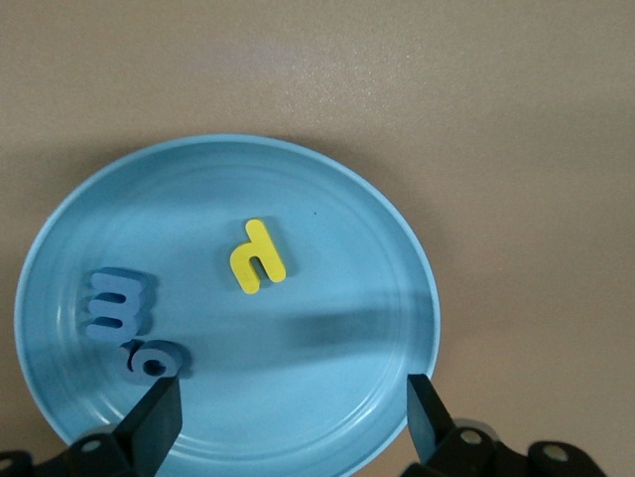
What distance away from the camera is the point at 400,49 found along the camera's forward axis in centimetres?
17.5

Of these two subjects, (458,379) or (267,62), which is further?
(458,379)

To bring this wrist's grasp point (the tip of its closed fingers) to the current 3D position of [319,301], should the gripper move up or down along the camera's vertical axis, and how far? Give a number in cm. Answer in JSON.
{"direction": "up", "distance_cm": 2.7}

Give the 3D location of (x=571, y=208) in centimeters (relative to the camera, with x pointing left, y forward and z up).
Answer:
(-13.5, 20.4, 1.7)

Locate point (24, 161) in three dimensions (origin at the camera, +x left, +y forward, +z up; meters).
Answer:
(0.135, 0.174, 0.036)

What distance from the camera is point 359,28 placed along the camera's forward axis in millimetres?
171

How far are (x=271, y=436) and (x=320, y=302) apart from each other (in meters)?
0.09

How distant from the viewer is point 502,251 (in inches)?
8.17

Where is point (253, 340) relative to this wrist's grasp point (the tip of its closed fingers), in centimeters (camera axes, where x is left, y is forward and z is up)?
(2.5, 4.2, 0.6)

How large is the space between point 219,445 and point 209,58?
0.670 ft

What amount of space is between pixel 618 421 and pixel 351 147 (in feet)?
0.82

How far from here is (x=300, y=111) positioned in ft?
0.59

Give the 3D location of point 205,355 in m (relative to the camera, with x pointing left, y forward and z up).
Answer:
(0.061, 0.206, -0.062)

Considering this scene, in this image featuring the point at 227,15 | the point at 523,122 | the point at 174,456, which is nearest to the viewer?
the point at 227,15

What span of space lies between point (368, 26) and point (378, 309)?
0.14 meters

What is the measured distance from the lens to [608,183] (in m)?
0.20

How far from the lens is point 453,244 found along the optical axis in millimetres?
204

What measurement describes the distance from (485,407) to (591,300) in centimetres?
9.0

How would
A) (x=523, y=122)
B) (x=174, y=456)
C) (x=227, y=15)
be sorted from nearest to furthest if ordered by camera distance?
1. (x=227, y=15)
2. (x=523, y=122)
3. (x=174, y=456)

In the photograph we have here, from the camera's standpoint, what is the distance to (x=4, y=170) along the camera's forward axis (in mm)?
174

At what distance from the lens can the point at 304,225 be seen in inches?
7.50

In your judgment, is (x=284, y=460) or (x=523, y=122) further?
(x=284, y=460)

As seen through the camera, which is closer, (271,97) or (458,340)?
(271,97)

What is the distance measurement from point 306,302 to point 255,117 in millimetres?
96

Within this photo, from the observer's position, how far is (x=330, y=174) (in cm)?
17.2

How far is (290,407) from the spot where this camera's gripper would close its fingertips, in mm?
65

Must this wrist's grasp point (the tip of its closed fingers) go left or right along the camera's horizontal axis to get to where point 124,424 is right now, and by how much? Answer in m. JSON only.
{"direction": "left", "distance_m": 0.048}
